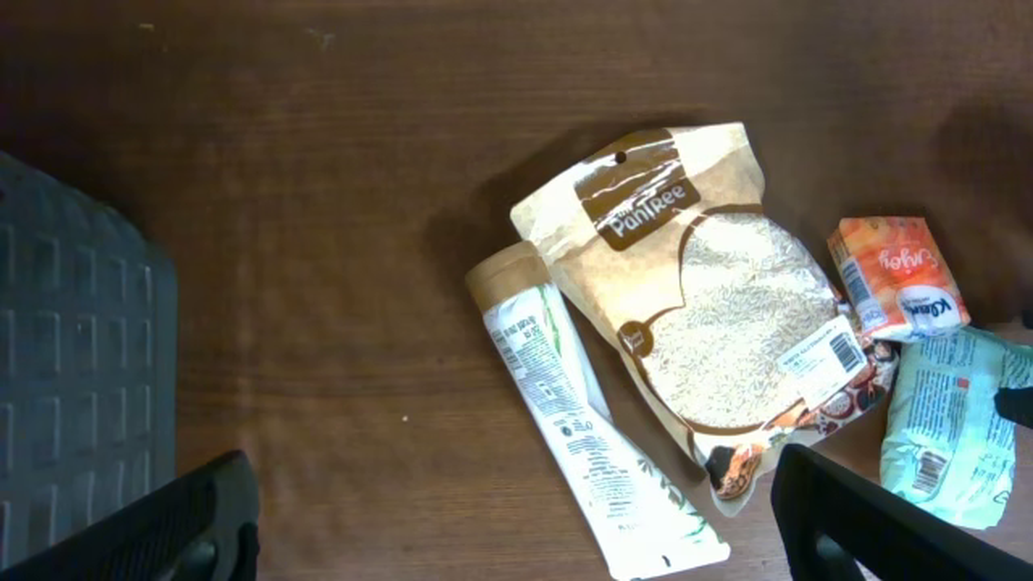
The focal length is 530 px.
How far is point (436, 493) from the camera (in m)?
0.333
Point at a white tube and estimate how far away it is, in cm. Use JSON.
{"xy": [657, 539], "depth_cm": 30.1}
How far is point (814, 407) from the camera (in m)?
0.317
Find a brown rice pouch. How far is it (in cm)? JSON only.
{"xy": [698, 284], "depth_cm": 33.0}
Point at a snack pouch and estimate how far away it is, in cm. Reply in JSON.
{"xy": [948, 444], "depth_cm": 30.6}
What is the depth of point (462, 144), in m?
0.359
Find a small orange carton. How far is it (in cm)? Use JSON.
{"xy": [901, 289], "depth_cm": 30.7}
